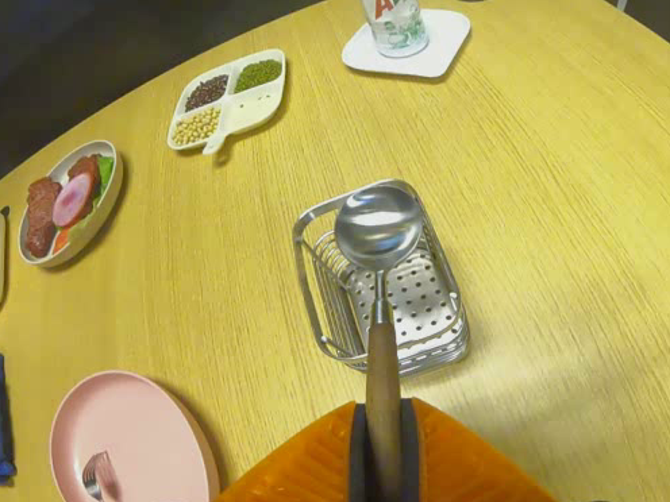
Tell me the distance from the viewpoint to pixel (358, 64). About 18.0 inches from the camera.
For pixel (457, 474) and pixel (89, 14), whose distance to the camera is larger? The more distant is pixel (89, 14).
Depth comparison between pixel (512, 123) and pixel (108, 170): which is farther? Pixel (108, 170) is further away.
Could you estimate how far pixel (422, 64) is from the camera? Somewhere near 16.5 inches.
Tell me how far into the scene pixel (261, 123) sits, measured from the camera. Roughly 18.0 inches.
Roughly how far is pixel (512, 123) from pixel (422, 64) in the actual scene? It's about 5.5 inches.
